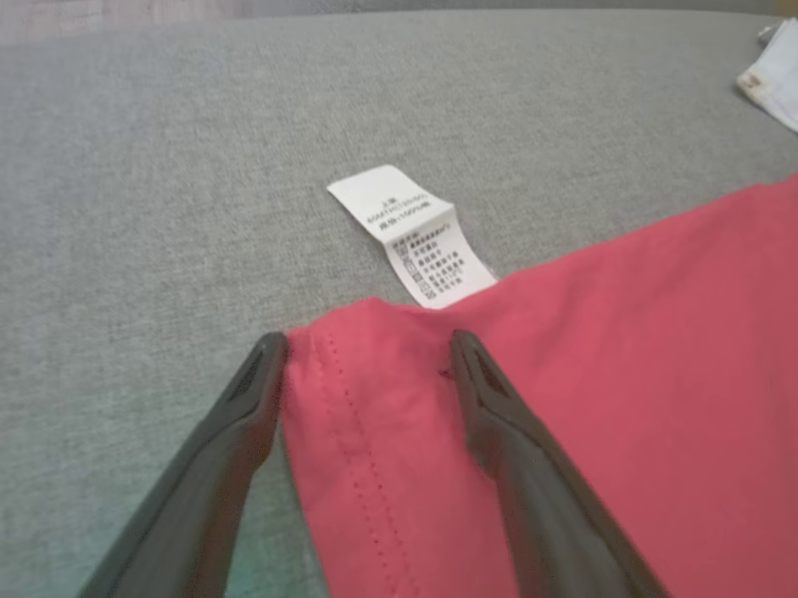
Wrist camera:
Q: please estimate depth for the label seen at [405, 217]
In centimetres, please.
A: Roughly 13.6 cm.
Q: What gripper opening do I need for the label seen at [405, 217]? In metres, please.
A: I'd say 0.028 m.
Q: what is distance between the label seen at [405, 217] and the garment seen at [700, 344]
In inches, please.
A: Around 3.9 in, point to point.
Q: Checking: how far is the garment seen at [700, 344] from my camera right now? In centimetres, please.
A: Close to 12.4 cm.
